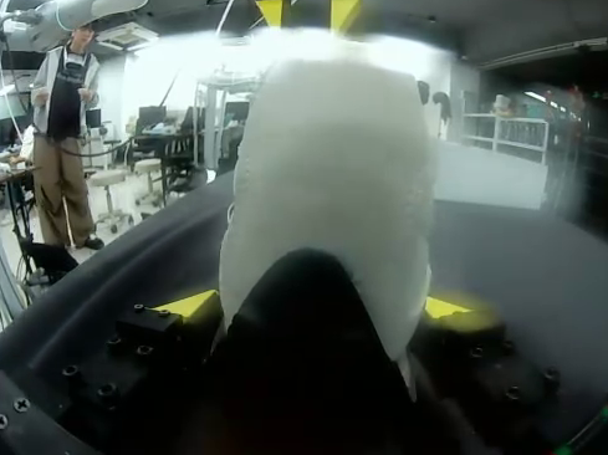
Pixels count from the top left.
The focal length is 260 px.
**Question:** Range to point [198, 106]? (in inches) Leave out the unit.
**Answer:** 73.8

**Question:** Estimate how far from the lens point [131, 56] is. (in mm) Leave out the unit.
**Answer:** 3635

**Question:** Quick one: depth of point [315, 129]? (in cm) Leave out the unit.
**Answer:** 7.2

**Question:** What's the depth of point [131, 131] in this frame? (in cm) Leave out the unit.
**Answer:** 419.2

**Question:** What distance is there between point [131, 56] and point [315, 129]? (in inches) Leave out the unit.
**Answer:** 239.1

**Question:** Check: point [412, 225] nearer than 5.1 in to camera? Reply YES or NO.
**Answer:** YES

